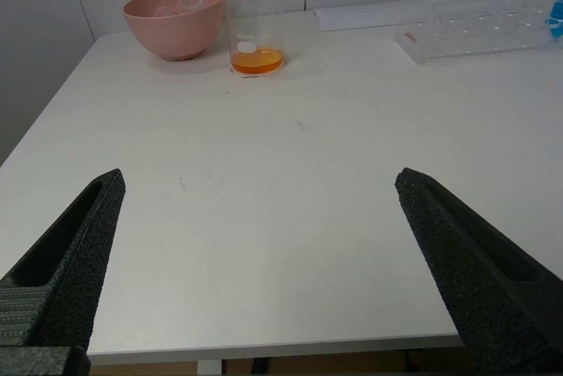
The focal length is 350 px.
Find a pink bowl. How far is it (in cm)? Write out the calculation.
Position in the image: (178, 35)
Endpoints: (131, 30), (219, 30)
Size in pixels = 219 - 131 = 88 px
True size: about 12.2 cm
Distance from the camera = focal length * true size / size in pixels = 350 * 12.2 / 88 = 48.5 cm
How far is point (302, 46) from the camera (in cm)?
49.0
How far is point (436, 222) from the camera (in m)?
0.097
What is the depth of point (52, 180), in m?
0.340
